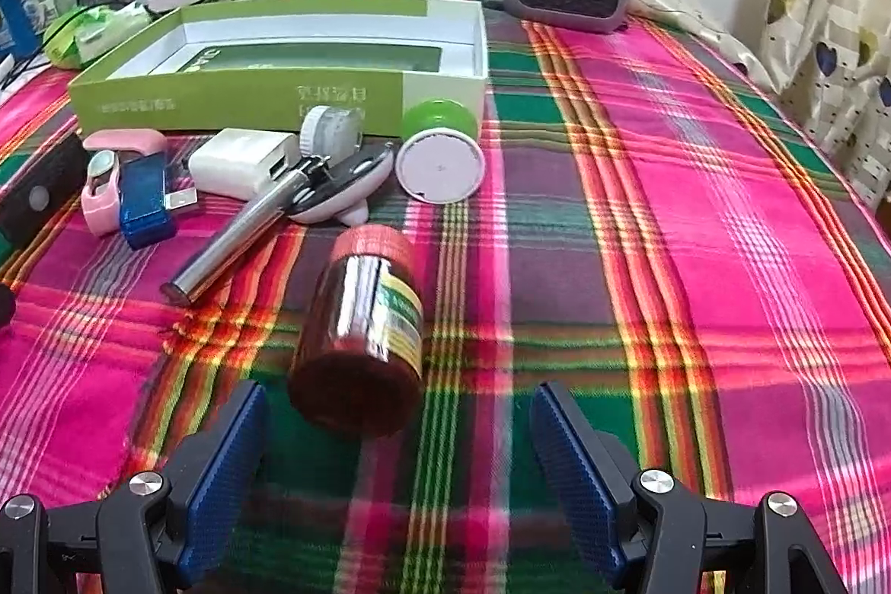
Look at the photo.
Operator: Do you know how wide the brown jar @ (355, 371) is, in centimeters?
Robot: ~2.7 centimetres
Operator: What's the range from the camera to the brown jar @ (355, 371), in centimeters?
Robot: ~9.7 centimetres
